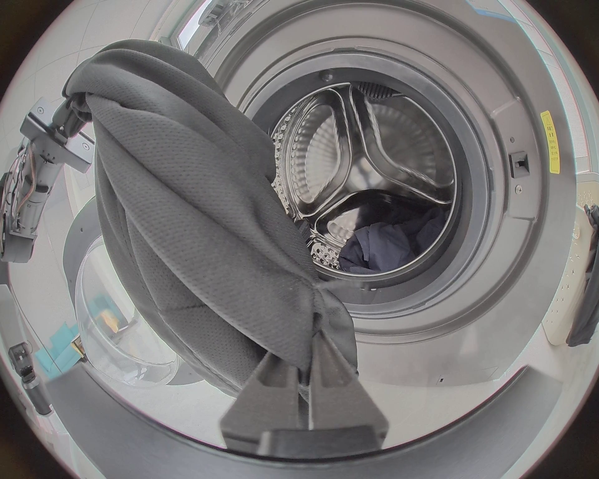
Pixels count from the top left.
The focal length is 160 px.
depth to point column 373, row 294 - 23 centimetres.
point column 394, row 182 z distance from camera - 35 centimetres.
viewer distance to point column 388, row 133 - 31 centimetres.
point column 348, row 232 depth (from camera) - 50 centimetres.
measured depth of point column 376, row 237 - 30 centimetres.
